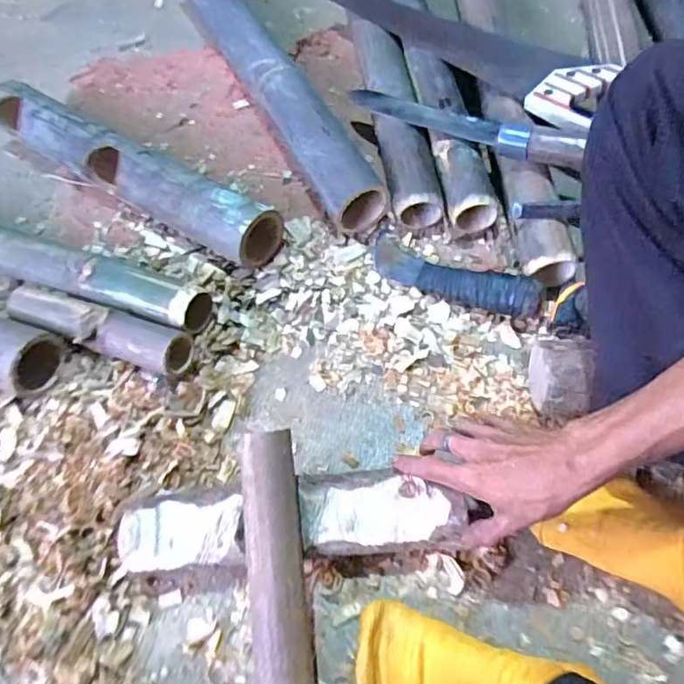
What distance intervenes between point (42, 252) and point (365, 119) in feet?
1.43

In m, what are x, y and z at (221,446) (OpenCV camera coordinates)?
(-0.125, 0.108, 0.601)

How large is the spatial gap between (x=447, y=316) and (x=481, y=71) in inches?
12.84

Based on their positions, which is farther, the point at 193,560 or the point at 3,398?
the point at 3,398

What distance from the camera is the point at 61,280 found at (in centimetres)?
63.8

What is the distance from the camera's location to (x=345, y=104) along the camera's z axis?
30.16 inches

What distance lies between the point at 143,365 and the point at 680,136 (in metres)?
0.51

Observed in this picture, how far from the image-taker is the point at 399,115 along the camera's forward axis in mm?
685

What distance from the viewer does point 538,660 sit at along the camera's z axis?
0.45 metres

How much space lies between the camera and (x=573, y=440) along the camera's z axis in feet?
1.33

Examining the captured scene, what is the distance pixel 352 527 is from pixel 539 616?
18.3 centimetres

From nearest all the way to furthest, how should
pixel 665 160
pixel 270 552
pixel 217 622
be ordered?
pixel 665 160 < pixel 270 552 < pixel 217 622

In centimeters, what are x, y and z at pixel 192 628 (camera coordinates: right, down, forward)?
(-13.4, 25.8, 53.2)

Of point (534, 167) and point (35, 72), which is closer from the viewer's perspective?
point (534, 167)

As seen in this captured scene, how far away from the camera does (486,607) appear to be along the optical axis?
1.680 ft

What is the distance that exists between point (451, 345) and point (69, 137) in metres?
0.54

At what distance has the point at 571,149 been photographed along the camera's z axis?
597mm

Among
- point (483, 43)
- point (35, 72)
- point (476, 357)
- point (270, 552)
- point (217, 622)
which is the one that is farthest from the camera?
point (35, 72)

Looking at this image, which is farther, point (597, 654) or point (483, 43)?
point (483, 43)

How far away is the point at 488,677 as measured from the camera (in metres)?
0.44

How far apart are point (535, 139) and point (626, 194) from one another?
0.26m

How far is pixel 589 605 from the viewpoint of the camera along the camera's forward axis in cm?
50.1

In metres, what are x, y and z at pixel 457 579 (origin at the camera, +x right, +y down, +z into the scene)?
(0.105, 0.215, 0.522)
